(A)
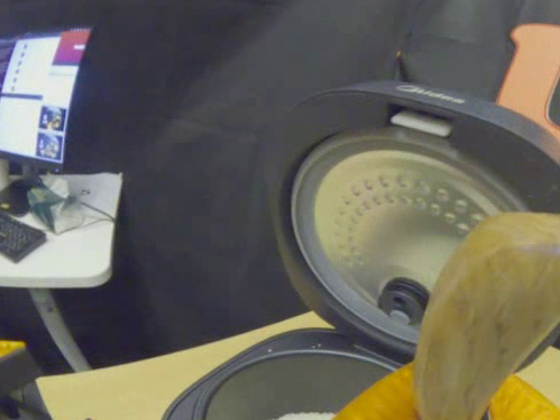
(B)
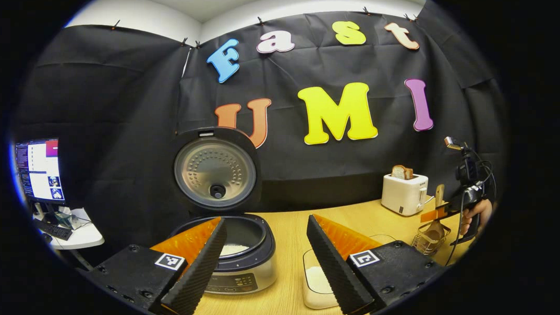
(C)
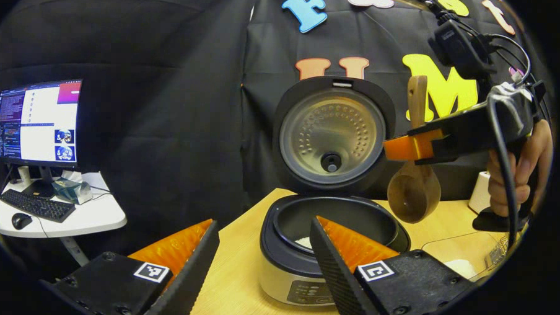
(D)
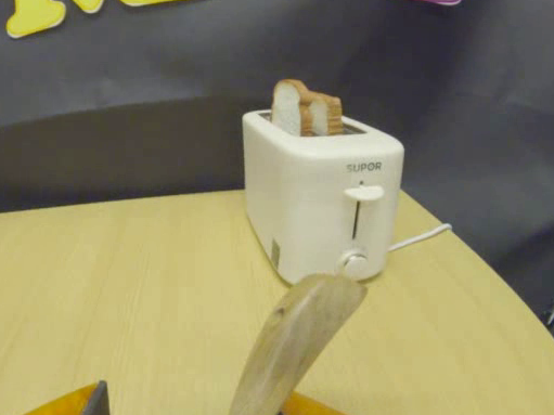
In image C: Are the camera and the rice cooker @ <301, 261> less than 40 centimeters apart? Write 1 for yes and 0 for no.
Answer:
1
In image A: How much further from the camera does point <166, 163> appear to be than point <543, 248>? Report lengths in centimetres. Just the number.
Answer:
100.7
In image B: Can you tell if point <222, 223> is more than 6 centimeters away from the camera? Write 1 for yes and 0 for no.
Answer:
1
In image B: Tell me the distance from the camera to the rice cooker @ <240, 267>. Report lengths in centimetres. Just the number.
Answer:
17.6
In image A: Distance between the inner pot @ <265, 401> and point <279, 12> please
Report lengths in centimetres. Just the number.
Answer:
95.2
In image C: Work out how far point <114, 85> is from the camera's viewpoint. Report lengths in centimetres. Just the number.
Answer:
46.4
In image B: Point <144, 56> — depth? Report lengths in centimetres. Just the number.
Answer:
53.9
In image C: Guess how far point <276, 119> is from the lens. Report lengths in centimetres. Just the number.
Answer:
32.6
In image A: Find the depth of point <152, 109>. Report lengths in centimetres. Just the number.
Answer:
105.3
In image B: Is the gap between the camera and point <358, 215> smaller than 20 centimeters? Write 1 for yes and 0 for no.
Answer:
0
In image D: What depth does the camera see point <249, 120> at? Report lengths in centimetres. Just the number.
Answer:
39.7
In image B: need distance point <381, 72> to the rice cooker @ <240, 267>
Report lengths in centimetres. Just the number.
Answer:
91.2
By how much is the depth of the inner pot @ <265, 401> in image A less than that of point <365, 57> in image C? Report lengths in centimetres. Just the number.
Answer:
35.0
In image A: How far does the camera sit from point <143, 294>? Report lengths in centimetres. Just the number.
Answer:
112.5
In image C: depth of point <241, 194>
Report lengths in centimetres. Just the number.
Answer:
105.9
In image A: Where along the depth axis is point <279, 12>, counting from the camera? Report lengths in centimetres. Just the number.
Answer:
87.5
